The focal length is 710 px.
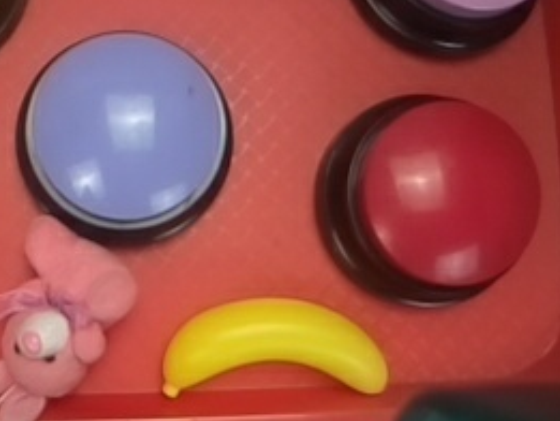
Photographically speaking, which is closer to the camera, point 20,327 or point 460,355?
point 20,327

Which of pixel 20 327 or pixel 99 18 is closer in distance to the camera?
pixel 20 327

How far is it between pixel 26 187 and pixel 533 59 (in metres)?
0.231

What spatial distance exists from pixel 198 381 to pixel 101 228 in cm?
7.0

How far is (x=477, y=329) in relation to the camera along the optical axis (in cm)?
31.8

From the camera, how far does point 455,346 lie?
12.38 inches

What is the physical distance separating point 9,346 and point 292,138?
0.476 feet

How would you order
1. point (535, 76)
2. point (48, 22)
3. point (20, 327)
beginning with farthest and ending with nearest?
point (535, 76)
point (48, 22)
point (20, 327)

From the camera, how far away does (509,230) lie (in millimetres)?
287

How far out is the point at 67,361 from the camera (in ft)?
0.838

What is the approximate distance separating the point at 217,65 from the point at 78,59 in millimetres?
68

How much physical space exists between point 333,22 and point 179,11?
0.221 ft

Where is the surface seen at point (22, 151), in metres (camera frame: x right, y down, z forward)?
(-0.097, -0.024, 0.263)

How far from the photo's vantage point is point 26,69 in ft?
0.942

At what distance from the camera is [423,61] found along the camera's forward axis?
32.8 centimetres

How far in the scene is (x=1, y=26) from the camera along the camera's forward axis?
277mm

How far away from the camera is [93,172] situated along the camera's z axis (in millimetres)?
256

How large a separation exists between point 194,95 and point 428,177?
9.2 centimetres

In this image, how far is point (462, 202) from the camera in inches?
11.01

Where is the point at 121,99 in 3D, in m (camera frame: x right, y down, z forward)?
(-0.057, -0.041, 0.258)

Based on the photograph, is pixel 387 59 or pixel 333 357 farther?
pixel 387 59

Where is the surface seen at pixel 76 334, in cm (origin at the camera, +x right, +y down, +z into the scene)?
(-7.5, 4.6, 25.7)

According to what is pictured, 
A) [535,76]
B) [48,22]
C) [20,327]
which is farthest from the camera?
[535,76]
